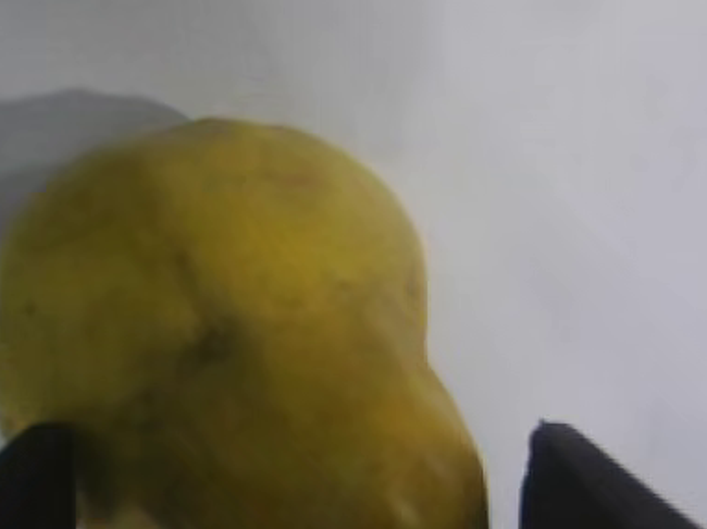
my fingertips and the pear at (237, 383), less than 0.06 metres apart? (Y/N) Y.
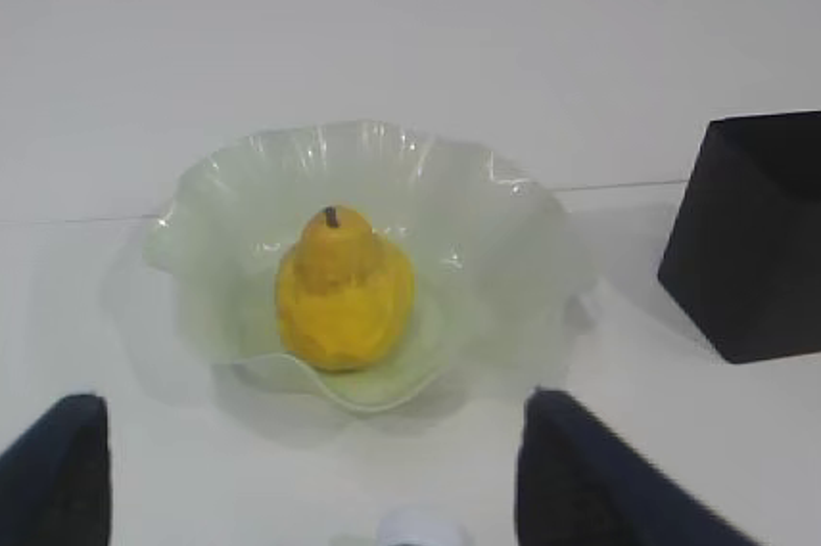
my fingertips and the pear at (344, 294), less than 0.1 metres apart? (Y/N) N.
